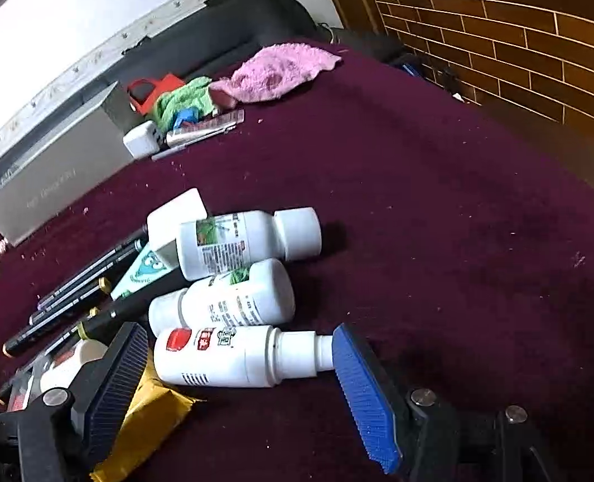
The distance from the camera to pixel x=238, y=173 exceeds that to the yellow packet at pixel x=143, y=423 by 7 inches.
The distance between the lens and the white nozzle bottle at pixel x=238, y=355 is 6 inches.
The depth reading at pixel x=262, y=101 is 16 inches.
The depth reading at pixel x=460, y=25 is 27 inches.
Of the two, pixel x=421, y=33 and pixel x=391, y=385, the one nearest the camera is pixel x=391, y=385.
